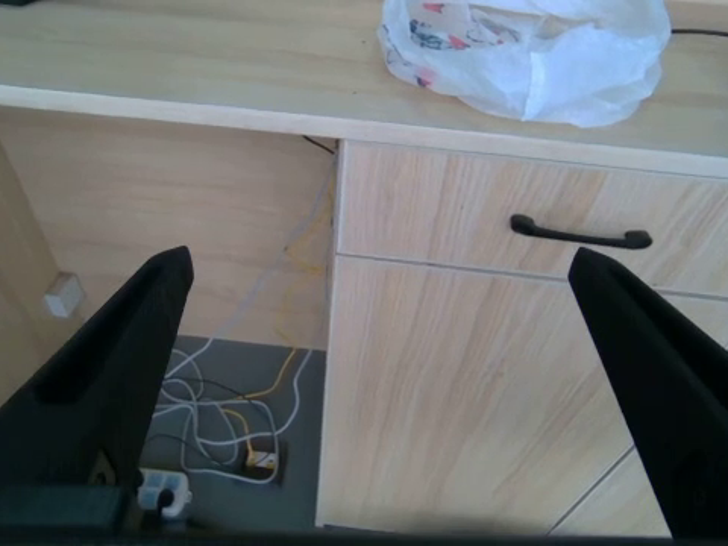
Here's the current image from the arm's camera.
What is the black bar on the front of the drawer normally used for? It is used to pull the drawer open and push it shut.
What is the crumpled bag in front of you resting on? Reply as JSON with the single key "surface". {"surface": "light wooden countertop"}
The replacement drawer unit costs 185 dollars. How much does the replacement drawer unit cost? 185 dollars
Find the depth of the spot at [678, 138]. 42.3 cm
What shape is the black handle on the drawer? A long, thin bar
